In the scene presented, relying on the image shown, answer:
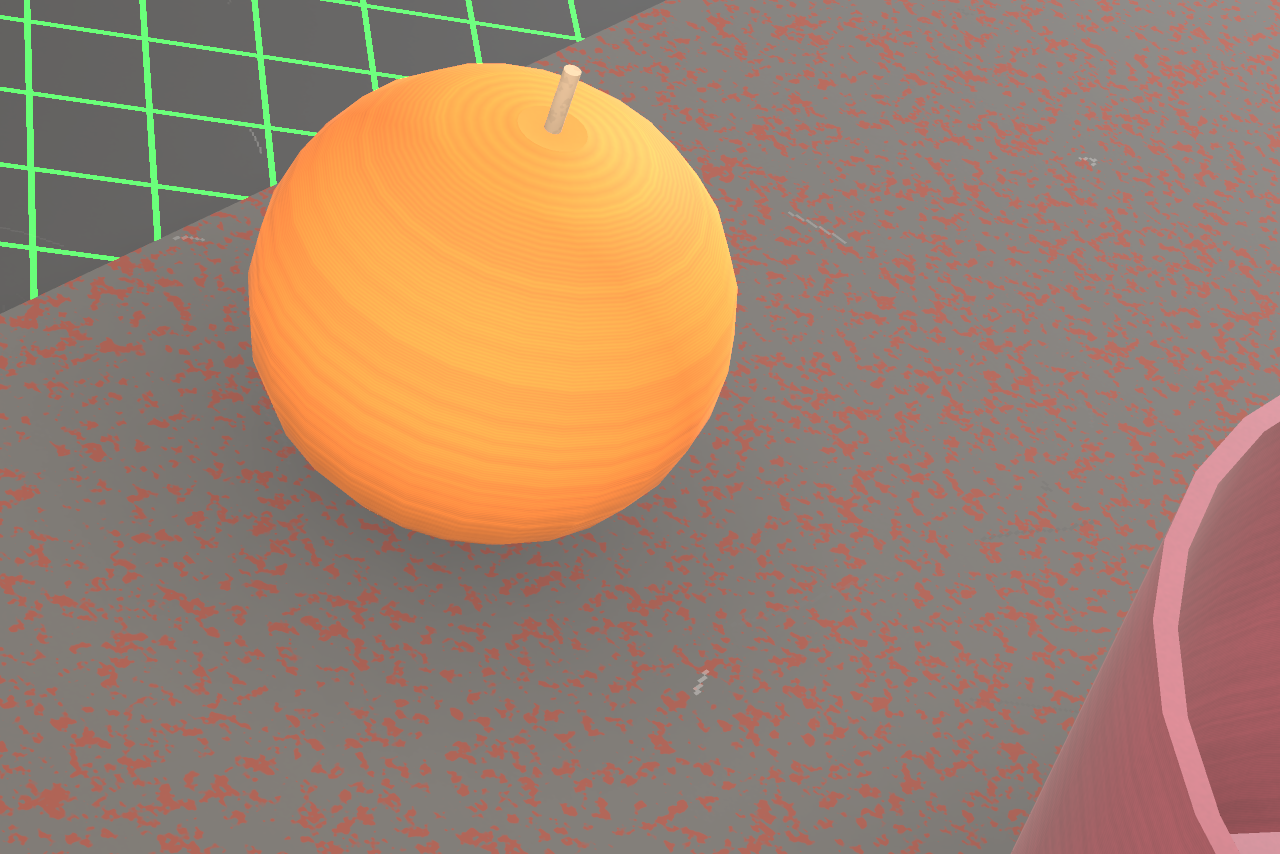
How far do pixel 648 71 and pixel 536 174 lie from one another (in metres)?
0.146

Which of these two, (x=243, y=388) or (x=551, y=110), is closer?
(x=551, y=110)

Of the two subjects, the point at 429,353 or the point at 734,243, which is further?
the point at 734,243

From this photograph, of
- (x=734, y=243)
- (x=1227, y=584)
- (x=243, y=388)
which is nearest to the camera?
(x=1227, y=584)

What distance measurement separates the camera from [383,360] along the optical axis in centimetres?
47.9

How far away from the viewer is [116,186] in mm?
560

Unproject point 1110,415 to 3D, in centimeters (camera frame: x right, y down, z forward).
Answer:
(7.8, -0.2, 58.8)

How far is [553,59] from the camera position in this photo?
0.619 meters

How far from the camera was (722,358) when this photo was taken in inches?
19.75

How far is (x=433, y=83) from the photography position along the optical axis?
0.497 metres

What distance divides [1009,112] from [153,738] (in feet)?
0.792

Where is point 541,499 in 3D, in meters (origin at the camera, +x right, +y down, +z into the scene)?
(-0.014, 0.010, 0.489)

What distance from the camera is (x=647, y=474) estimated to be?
0.498m

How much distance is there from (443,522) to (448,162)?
51 mm

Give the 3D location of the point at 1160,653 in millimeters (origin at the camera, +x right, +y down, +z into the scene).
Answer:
(58, 25, 395)

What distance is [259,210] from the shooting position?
1.849ft

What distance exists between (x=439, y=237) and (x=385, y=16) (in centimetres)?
14.8

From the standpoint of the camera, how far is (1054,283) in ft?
2.008

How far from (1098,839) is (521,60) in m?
0.254

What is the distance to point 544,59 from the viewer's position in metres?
0.618

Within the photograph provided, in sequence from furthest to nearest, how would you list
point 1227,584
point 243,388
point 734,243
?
point 734,243 → point 243,388 → point 1227,584

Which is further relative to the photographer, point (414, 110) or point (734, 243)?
point (734, 243)

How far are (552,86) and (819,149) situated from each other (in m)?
0.130
